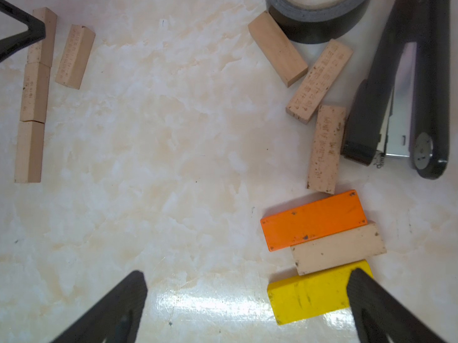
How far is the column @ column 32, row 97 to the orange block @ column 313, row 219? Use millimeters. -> Somewhere around 378 mm.
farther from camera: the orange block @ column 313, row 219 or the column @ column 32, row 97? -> Farther: the column
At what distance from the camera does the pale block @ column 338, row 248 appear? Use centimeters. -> About 18.3 cm from the camera.
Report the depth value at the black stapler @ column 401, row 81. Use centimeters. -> That's 17.7 cm.
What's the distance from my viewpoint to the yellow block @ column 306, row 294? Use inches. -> I'd say 7.2 in.
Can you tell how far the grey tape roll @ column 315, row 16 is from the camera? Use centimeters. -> I'd estimate 19.2 cm.
